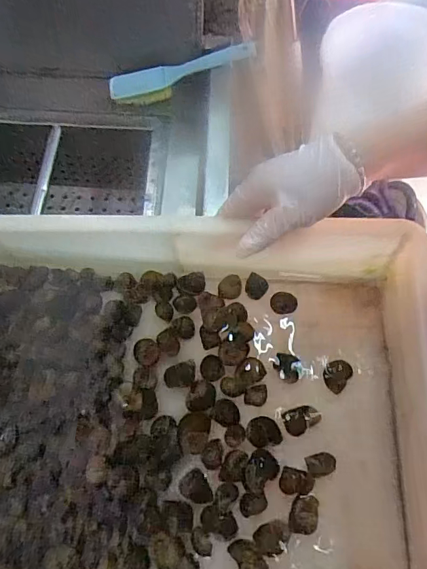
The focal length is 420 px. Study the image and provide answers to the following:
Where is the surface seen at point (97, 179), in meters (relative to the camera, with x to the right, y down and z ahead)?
(-0.211, -0.191, 0.771)

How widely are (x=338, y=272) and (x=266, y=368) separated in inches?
4.63

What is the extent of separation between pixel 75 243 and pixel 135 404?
162 millimetres

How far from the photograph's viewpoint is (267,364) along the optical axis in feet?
1.30

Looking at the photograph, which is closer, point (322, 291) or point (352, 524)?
point (352, 524)

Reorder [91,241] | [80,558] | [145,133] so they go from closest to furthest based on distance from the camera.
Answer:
[80,558]
[91,241]
[145,133]

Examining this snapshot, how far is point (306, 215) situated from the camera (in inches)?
13.12

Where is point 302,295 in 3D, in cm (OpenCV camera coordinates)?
(8.9, 1.1, 42.4)

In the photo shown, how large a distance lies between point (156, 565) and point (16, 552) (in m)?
0.11

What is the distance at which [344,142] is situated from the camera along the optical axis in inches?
12.51

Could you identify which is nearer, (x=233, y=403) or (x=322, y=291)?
(x=233, y=403)

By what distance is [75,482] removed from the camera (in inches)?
13.37

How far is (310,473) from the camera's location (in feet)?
1.19

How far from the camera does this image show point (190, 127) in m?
0.71

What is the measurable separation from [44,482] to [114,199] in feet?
1.77

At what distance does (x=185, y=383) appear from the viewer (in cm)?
38.5

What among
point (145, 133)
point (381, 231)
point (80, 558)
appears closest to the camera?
point (80, 558)

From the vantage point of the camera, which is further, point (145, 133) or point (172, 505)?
point (145, 133)

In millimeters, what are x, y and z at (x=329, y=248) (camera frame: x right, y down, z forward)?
(105, -32, 383)

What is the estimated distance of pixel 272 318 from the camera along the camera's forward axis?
41.4 cm

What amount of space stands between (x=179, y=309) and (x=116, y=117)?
39.4 cm

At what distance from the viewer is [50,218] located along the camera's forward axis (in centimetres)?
39.6

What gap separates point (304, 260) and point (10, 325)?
29.1cm
